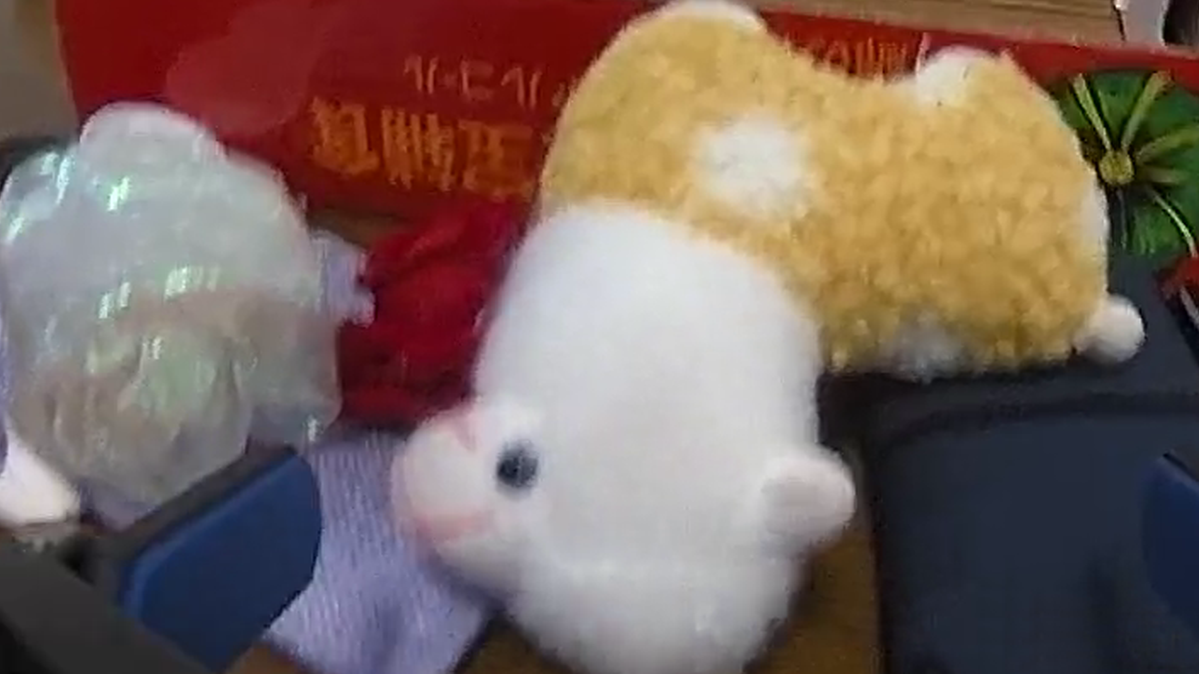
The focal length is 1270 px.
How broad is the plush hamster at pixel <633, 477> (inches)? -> 2.2 inches or so.
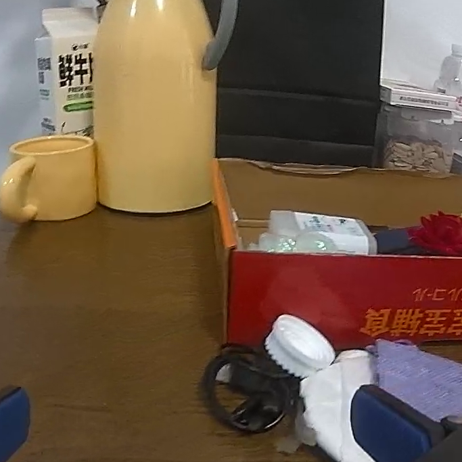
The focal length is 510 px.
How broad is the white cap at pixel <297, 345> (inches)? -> 1.5 inches or so.
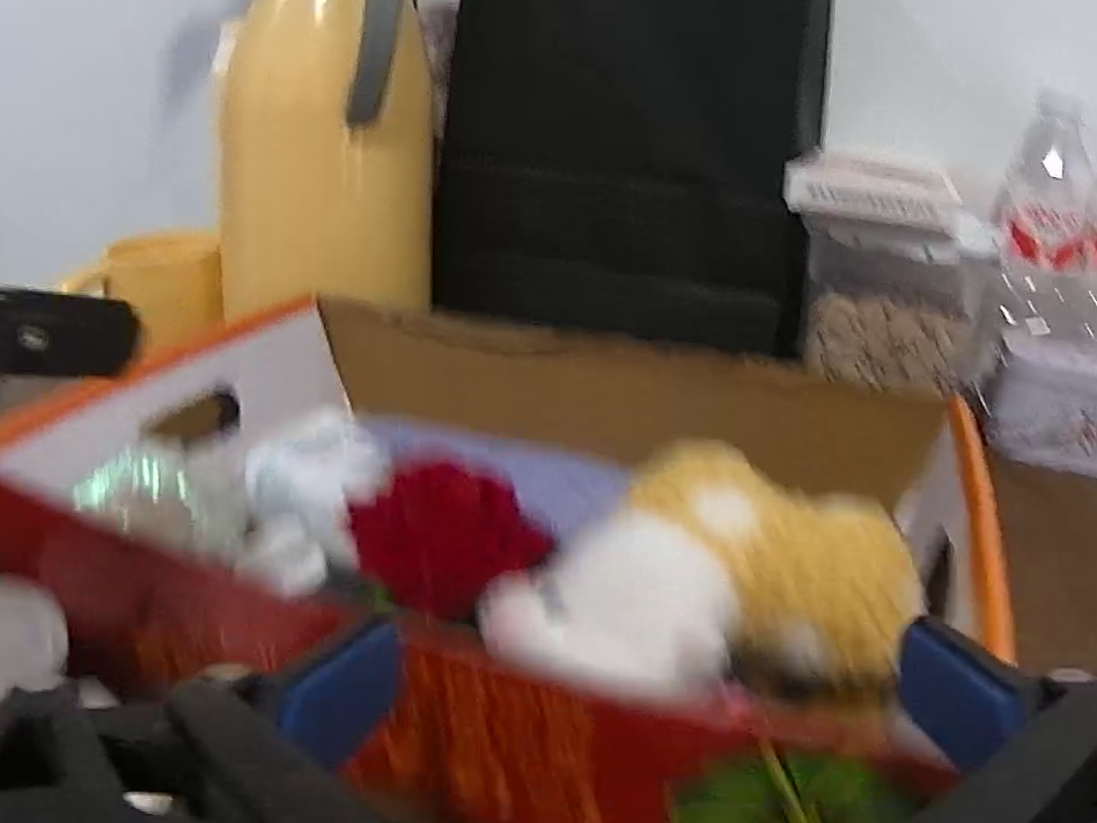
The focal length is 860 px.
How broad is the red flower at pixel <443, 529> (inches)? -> 1.8 inches or so.
